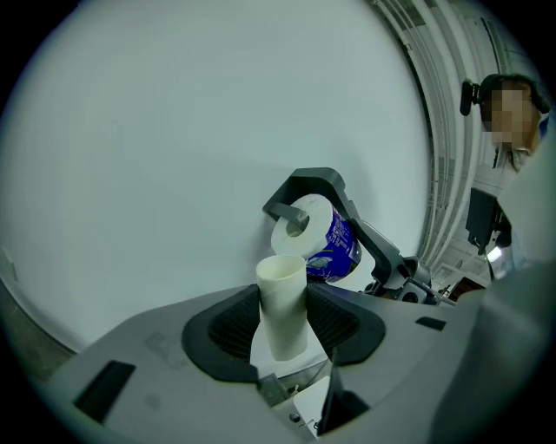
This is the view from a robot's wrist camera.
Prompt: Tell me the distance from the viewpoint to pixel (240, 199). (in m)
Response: 0.202m

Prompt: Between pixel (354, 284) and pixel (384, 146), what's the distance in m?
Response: 0.576m

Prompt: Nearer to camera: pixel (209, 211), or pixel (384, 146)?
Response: Pixel (209, 211)

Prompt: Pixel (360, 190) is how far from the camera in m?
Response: 0.332m

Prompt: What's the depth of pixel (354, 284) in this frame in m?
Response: 0.521m

